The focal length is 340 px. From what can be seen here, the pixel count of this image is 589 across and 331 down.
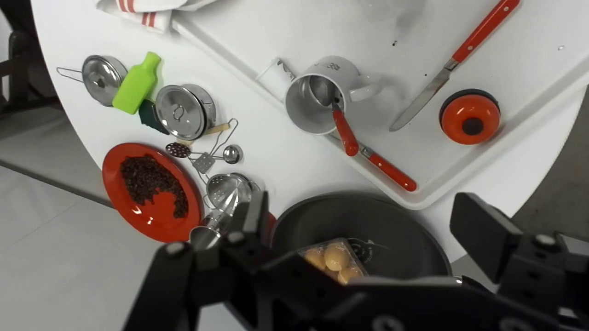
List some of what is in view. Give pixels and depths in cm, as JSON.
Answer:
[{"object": "pan", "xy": [391, 223], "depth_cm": 58.7}, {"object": "spoon", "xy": [341, 123], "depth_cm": 39.1}, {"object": "red-handled utensil", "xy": [391, 172], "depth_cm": 53.1}]

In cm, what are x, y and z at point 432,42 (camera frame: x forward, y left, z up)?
(43.2, -17.7, 15.7)

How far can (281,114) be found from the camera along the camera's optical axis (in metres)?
0.558

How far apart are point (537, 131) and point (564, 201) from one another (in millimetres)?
1067

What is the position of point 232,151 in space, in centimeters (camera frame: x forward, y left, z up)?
(62.5, 11.4, 2.6)

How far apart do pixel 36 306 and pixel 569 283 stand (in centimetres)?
110.8

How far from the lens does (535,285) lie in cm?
8.8

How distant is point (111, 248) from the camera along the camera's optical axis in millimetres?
998

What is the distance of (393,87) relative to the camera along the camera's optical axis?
1.561 feet

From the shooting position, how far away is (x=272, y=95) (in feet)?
1.703

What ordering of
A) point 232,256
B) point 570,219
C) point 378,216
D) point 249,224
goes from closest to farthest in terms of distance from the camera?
point 232,256 < point 249,224 < point 378,216 < point 570,219

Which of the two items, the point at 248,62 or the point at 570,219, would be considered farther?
the point at 570,219

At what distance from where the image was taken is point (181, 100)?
1.855 feet

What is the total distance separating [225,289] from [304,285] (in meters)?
0.040

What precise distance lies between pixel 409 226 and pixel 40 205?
113.4cm

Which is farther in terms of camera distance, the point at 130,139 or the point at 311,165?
the point at 130,139

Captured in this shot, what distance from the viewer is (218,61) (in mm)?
526

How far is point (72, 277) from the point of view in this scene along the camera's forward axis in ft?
3.032
